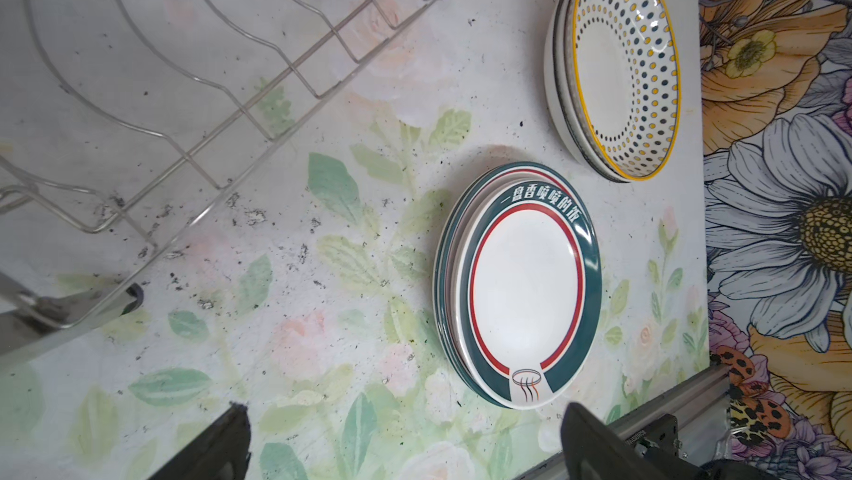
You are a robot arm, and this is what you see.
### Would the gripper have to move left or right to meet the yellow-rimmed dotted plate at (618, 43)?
Right.

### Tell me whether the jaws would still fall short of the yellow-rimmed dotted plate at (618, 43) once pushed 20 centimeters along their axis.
Yes.

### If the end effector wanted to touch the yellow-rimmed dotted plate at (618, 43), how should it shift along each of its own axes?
23.1 centimeters to the right, then 11.7 centimeters up, then 34.2 centimeters forward.

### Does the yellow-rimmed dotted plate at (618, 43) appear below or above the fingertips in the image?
Above.

